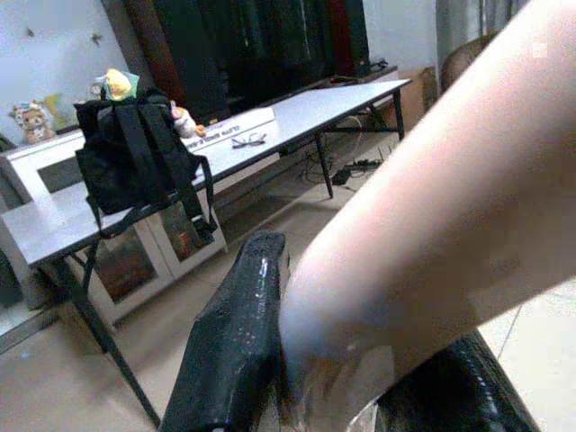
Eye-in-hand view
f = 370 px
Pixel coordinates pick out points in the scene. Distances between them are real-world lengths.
Query: What's the length of the vector from the spot at (231,166) to the spot at (547,87)? Reply in plain English.
Result: About 1023 mm, straight-line.
Query: What's the length of the vector from the spot at (267,314) to the spot at (84,238)? Reply in plain English.
Result: About 880 mm, straight-line.
Query: What's the length of the vector from the spot at (175,152) to the spot at (143,411)? Reply in plain English.
Result: About 843 mm, straight-line.
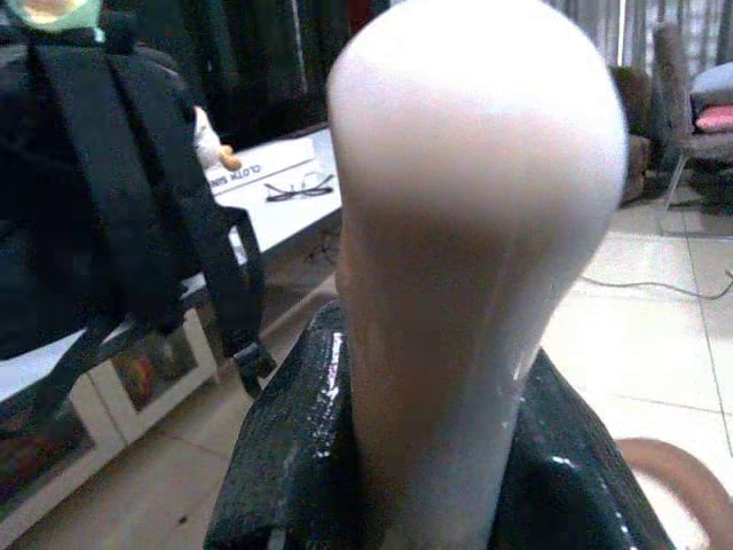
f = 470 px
Query: What's the length of the vector from the spot at (299,169) to the spot at (344,406)? Reply in plain English.
Result: About 1067 mm, straight-line.
Query: What's the length of the vector from the spot at (272,178) to the spot at (194,158)? Reply in plain English.
Result: About 621 mm, straight-line.
Query: What's the length of the vector from the spot at (231,283) to the spot at (314,207)? Reply in plain English.
Result: About 327 mm, straight-line.
